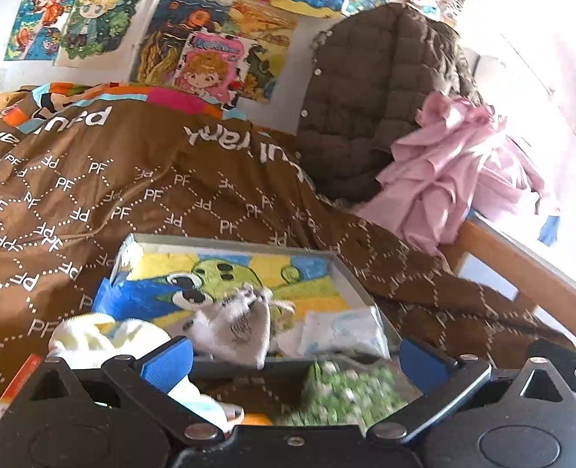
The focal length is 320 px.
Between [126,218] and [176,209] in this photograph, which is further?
[176,209]

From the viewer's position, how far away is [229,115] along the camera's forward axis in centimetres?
78.6

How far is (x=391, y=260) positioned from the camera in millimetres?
555

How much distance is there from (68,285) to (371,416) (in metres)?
0.383

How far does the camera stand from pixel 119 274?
1.235 ft

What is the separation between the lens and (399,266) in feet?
1.741

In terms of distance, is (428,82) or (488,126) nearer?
(488,126)

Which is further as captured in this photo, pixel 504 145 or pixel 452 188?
pixel 504 145

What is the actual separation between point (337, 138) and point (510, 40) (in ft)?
5.325

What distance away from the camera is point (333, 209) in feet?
2.300

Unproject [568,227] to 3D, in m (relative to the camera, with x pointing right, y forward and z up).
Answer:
(2.456, 2.027, 0.122)

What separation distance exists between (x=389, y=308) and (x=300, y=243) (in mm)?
213

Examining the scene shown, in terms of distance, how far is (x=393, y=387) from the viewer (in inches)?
11.63

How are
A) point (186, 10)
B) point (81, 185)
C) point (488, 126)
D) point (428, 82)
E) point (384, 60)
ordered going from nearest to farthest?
point (81, 185) < point (488, 126) < point (428, 82) < point (384, 60) < point (186, 10)

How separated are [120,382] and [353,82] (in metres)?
0.920

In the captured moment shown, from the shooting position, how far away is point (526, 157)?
2.158ft

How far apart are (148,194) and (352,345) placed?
44.7 cm

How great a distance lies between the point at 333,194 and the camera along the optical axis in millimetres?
870

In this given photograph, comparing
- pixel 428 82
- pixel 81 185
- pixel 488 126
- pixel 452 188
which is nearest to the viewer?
pixel 81 185

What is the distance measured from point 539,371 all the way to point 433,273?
1.312 ft

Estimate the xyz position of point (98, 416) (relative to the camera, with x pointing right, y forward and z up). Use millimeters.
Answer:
(-44, 55, -40)

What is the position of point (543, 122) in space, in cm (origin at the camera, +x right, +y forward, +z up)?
(183.7, 168.2, 86.8)

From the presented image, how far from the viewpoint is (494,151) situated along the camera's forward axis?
620mm
